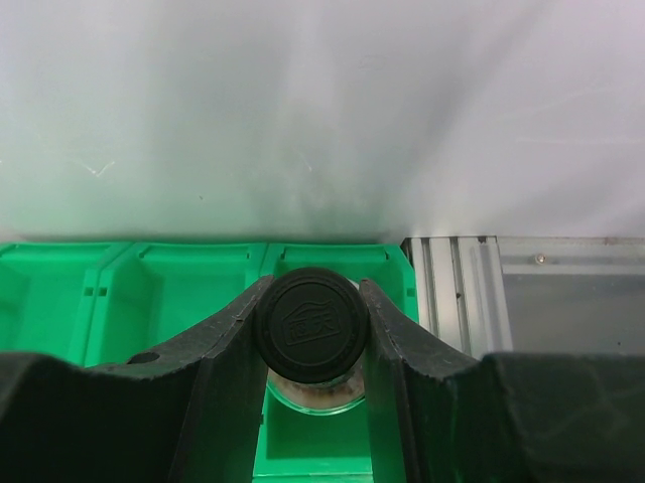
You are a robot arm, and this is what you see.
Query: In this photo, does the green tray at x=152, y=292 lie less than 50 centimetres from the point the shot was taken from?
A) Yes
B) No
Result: A
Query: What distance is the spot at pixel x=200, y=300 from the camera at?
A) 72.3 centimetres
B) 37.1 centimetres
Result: B
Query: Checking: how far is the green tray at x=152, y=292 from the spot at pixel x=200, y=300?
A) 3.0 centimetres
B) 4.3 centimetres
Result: B
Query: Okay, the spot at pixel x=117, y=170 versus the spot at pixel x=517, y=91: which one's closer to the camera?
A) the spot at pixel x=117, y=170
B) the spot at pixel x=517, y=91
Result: B
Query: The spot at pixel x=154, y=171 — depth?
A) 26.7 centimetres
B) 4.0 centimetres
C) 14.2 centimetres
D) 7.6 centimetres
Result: A
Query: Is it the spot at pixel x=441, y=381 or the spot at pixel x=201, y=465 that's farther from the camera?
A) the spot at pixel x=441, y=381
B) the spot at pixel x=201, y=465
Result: B
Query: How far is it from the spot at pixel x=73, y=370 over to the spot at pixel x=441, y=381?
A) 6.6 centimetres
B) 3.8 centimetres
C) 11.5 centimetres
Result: B
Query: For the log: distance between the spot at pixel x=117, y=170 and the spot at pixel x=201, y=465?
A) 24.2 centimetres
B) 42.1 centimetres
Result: A
